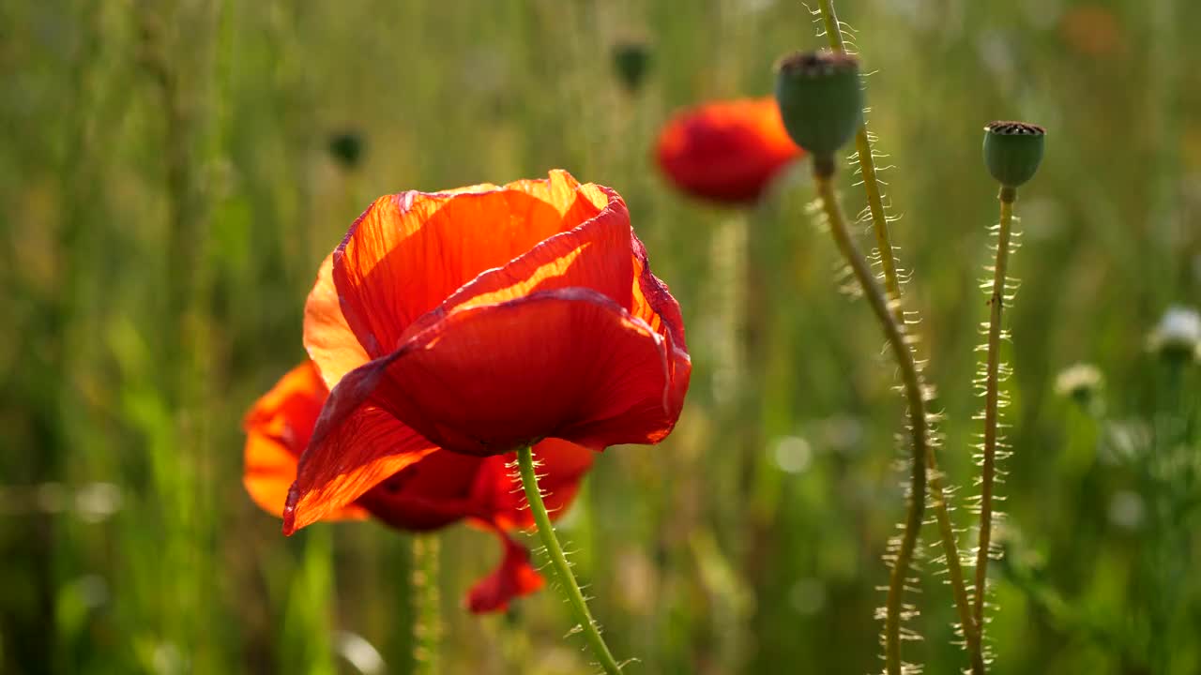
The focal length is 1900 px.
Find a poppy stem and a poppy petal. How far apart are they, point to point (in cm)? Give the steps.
Poppy stem: pixel (991, 407), depth: about 31.6 cm
Poppy petal: pixel (531, 375), depth: about 31.6 cm
Gap across the image: about 7.7 cm
Depth gap = 31.6 - 31.6 = 0.0 cm
Distance = sqrt(gap across the image^2 + depth gap^2) = sqrt(7.7^2 + 0.0^2) = 7.7 cm
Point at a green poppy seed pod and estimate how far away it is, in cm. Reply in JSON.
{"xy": [819, 99], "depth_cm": 27.5}
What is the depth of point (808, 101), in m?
0.275
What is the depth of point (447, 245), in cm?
33.9
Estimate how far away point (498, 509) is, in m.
0.404
